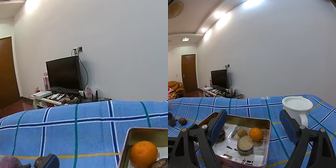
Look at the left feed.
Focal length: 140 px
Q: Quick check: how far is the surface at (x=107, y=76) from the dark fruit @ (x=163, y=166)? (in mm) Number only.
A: 1479
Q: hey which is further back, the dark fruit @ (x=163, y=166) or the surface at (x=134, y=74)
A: surface at (x=134, y=74)
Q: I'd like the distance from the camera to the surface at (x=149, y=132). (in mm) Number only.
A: 214
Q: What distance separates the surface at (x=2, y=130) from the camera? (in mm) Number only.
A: 324
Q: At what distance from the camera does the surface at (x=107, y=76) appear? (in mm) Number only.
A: 1596
